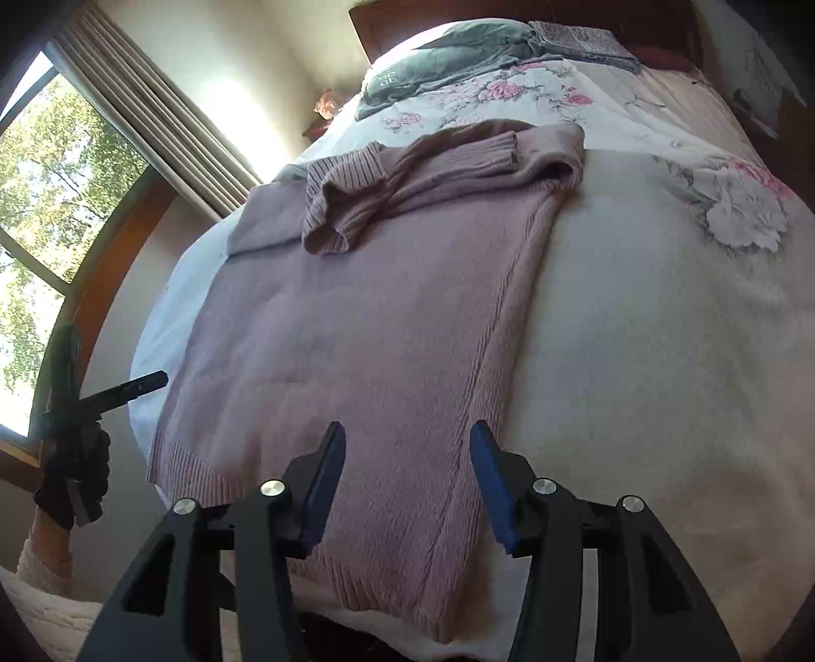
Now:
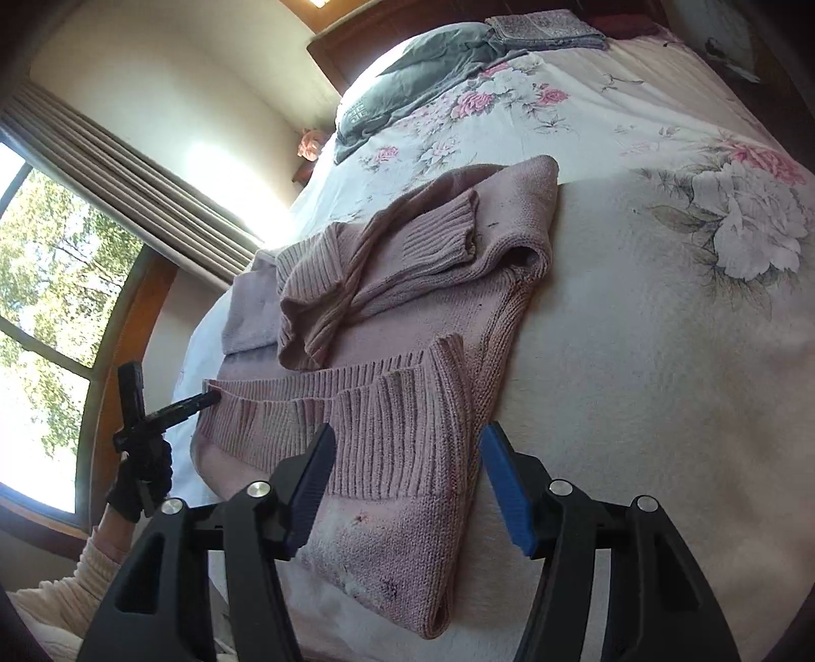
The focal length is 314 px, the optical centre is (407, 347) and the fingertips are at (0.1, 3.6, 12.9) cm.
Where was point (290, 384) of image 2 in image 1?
[307, 272]
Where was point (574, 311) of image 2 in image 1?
[600, 214]
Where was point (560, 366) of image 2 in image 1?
[590, 248]
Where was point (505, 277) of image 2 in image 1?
[543, 186]
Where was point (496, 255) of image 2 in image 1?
[539, 166]
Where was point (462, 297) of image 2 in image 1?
[501, 198]
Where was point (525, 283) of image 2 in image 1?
[560, 190]
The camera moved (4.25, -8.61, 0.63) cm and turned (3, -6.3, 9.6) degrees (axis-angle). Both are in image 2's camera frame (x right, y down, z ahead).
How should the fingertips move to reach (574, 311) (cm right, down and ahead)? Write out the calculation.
Same point in image 1: (600, 214)
Lens distortion: too large to triangulate
Depth by eye ≈ 15.9 cm
Right of the camera ≈ 9.5 cm
Down from the camera ≈ -2.0 cm
Offset = (right, down, depth) − fingertips = (9.5, -2.0, 15.9) − (0.1, 3.6, 12.9) = (9.4, -5.6, 3.0) cm
Between the fingers? no
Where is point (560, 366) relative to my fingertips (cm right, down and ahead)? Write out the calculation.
Same point in image 1: (590, 248)
Lens distortion: too large to triangulate
Depth by eye ≈ 14.8 cm
Right of the camera ≈ 7.9 cm
Down from the camera ≈ 1.0 cm
Offset = (right, down, depth) − fingertips = (7.9, 1.0, 14.8) − (0.1, 3.6, 12.9) = (7.8, -2.6, 1.9) cm
Between the fingers? no
